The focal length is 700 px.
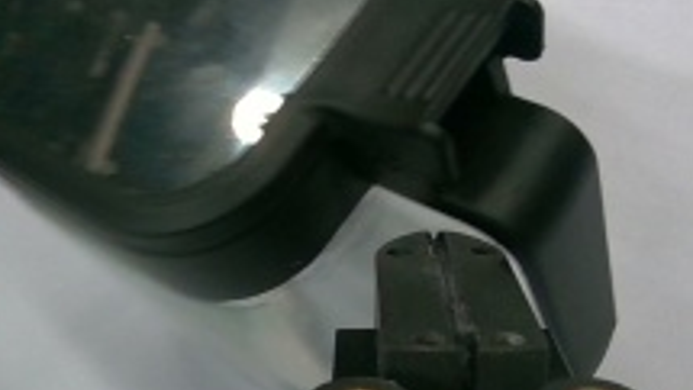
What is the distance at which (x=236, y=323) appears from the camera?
0.176m

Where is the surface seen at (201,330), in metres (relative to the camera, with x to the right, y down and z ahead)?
(-0.037, 0.035, 0.179)

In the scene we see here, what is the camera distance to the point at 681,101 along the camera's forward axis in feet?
0.573

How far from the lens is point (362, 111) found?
0.259 ft

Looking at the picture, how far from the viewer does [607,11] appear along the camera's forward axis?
19.9cm

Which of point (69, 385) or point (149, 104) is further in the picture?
point (69, 385)

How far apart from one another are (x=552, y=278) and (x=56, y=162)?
0.066m

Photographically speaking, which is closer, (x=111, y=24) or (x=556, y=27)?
(x=111, y=24)

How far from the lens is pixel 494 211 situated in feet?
0.268

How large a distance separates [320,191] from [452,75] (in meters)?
0.022

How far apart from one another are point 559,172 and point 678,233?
8.7 cm

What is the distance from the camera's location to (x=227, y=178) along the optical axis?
8.3 cm

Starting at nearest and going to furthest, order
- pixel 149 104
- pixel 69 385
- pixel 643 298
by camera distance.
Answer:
pixel 149 104
pixel 643 298
pixel 69 385

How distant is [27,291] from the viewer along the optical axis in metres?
0.204

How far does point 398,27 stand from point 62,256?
0.156 metres

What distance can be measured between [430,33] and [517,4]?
10mm

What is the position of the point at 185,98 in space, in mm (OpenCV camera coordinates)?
(-21, -12, 94)

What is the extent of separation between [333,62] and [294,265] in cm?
2.6

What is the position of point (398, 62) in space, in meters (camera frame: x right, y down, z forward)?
(0.006, -0.015, 0.081)

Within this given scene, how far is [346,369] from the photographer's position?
8.6cm

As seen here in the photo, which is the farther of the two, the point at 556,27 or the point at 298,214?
the point at 556,27

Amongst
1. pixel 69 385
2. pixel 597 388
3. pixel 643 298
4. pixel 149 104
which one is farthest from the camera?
pixel 69 385

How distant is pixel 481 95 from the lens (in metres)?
0.086
